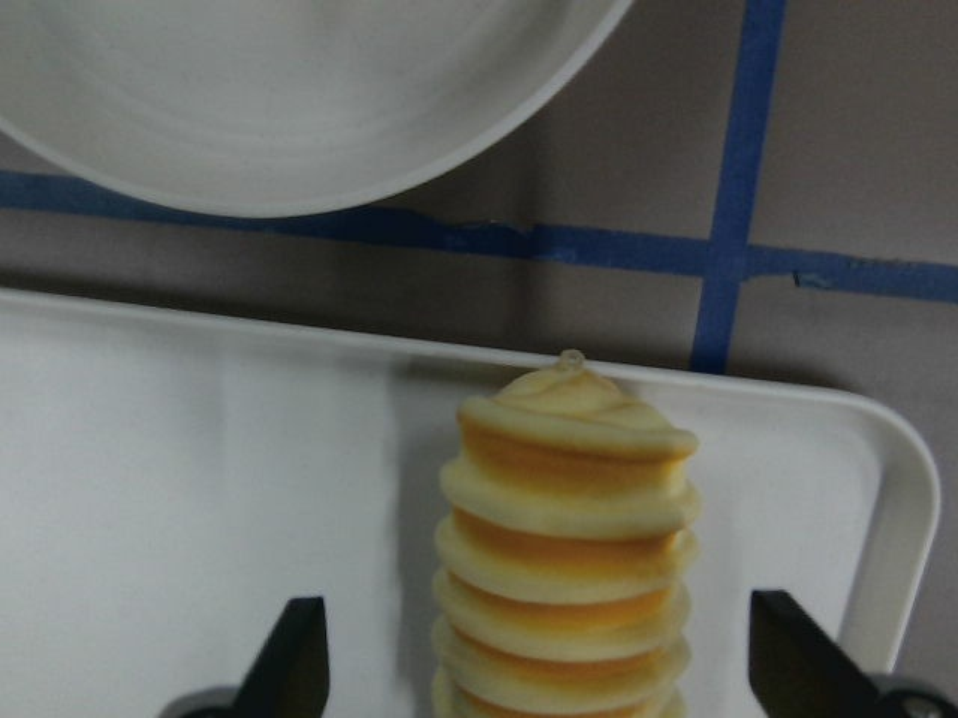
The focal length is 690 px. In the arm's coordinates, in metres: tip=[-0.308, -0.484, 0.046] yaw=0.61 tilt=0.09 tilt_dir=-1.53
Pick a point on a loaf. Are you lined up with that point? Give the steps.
Loaf: pixel (569, 539)
Going straight down, the gripper lands at: (534, 614)
Gap right in the picture: about 0.007 m
Gap up in the picture: about 0.019 m
Picture right, in the arm's axes = (cos(yaw), sin(yaw)) = (cos(0.61), sin(0.61)) = (0.820, 0.573)
Picture up, in the arm's axes = (-sin(yaw), cos(yaw)) = (-0.573, 0.820)
Move = gap right * picture right + gap up * picture up = 0.007 * (0.820, 0.573) + 0.019 * (-0.573, 0.820) = (-0.005, 0.020) m
New position = tip + move = (-0.308, -0.484) + (-0.005, 0.020) = (-0.313, -0.464) m
Length of the move = sqrt((-0.005)^2 + 0.020^2) = 0.021 m
Lined up (within 0.02 m)? 0.021 >= 0.02, so no
